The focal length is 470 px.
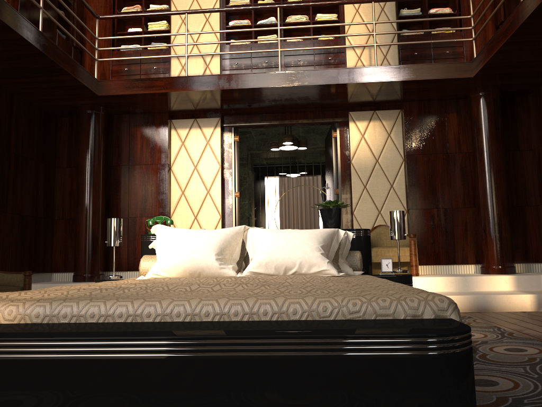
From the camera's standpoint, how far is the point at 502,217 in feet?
15.4

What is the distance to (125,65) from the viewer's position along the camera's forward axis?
5.76 metres

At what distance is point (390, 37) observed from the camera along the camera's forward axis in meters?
5.48

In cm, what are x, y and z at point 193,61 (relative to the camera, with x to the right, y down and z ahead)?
(-92, -170, 563)

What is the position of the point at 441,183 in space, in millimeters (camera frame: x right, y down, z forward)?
(1865, -218, 5145)

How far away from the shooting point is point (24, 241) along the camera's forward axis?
15.9 ft

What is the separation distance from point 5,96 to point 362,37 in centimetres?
390

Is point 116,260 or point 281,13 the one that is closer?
point 116,260

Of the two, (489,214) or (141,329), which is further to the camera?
(489,214)

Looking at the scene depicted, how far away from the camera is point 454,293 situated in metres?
4.13

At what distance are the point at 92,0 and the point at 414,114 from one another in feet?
13.7

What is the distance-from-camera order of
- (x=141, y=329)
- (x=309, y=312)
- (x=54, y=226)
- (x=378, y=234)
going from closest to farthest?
(x=141, y=329) → (x=309, y=312) → (x=378, y=234) → (x=54, y=226)

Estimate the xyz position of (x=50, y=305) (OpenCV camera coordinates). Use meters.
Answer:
(-0.57, 0.27, 1.22)

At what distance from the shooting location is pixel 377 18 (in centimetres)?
552

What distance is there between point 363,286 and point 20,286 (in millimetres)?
3462

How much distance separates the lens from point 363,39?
18.0ft

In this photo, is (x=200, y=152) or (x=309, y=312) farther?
(x=200, y=152)

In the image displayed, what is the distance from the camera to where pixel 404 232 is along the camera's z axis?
291cm

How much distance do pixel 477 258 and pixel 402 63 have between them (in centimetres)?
238

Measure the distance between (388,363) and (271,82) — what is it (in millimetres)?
4164

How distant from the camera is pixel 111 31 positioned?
5819 mm

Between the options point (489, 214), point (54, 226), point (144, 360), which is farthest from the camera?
point (54, 226)

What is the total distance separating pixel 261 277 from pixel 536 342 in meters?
1.58
